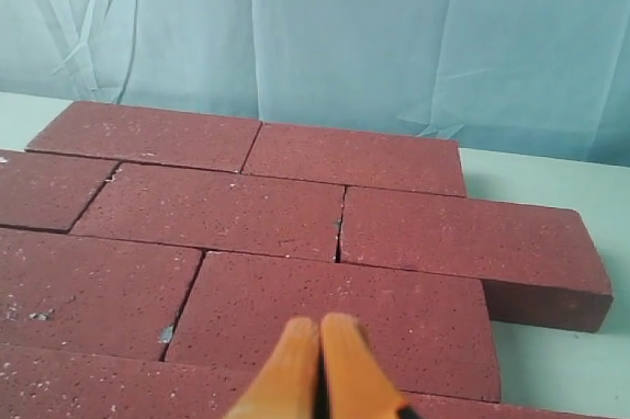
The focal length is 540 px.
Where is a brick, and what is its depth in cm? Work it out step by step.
Location: (532, 255)
Endpoints: (342, 241), (606, 274)
Size in the image = sqrt((606 - 342)^2 + (274 - 241)^2) = 266 px
True size: about 23.2 cm
Distance = focal length * true size / size in the image = 540 * 23.2 / 266 = 47.1 cm
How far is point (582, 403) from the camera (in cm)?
42.8
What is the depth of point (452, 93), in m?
0.726
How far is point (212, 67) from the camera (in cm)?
76.3
